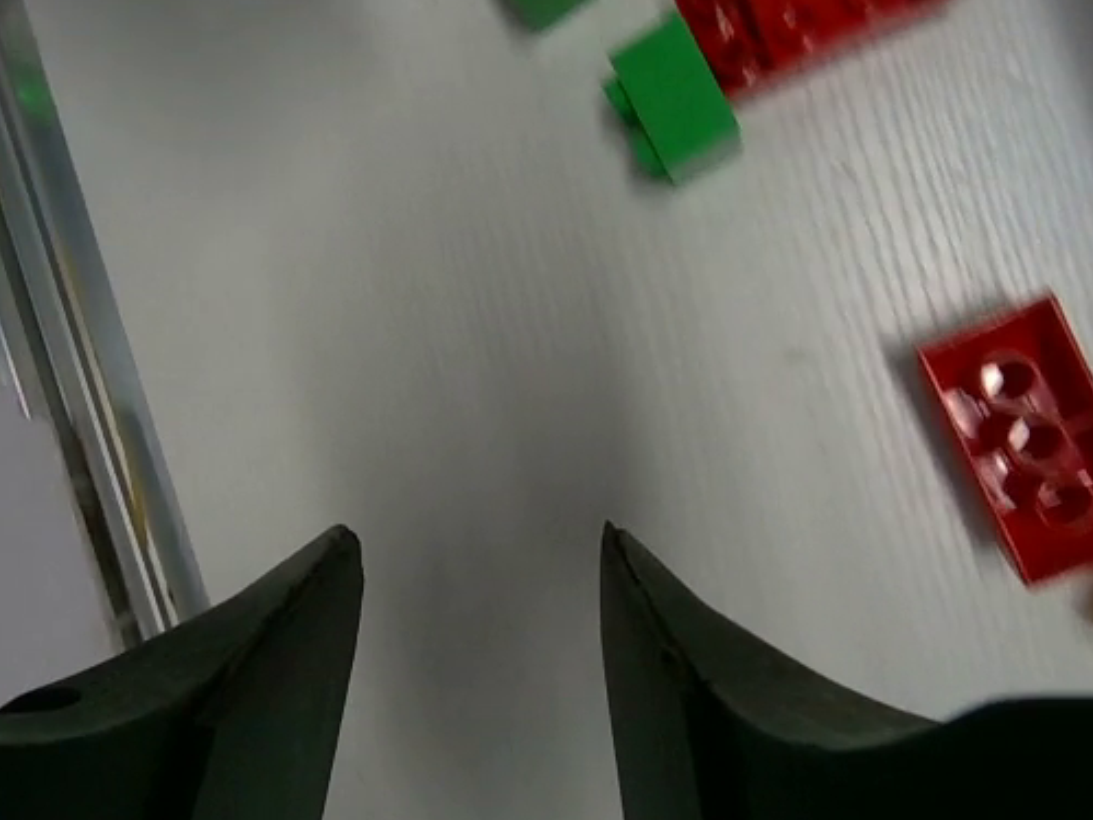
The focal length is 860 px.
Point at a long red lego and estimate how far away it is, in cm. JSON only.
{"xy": [1032, 426], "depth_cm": 19.9}
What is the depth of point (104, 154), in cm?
27.9
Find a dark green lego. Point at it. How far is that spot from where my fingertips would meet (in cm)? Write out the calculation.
Where the fingertips would meet: at (479, 547), depth ≈ 14.9 cm
Dark green lego: at (669, 97), depth ≈ 20.1 cm
Ahead = object depth − fingertip depth = 20.1 − 14.9 = 5.2 cm
Right of the fingertips ≈ 4.2 cm
Down from the fingertips ≈ -10.0 cm
Straight-line distance = √(ahead² + right² + down²) = √(5.2² + 4.2² + (-10.0)²) = 12.0 cm
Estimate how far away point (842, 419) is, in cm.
23.0
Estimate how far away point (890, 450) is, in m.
0.228
